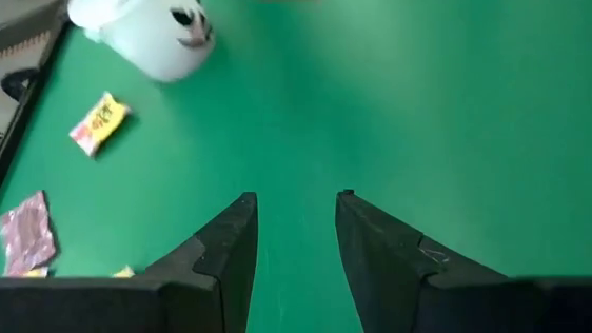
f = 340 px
find the forward offset of the yellow candy packet at pixel (105, 117) from the fingertips along the approach axis
Tell me briefly. Estimated 327 mm.
How far across, left or right, is the yellow candy packet at pixel (105, 117) from the jaws? Tell me briefly. Something like 218 mm left.
